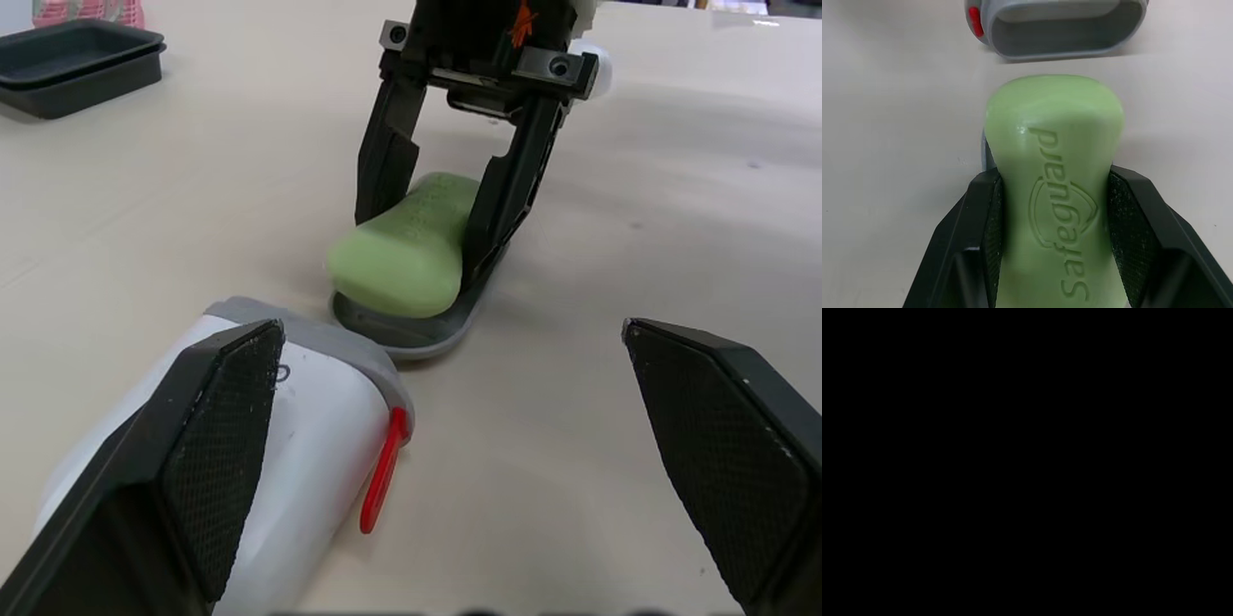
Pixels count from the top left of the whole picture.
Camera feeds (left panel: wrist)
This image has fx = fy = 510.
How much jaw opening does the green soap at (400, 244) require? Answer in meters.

0.038 m

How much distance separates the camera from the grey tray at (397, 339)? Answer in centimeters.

17.3 cm

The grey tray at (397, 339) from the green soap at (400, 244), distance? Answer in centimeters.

3.2 cm

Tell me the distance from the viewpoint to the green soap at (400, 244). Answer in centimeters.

16.8 cm

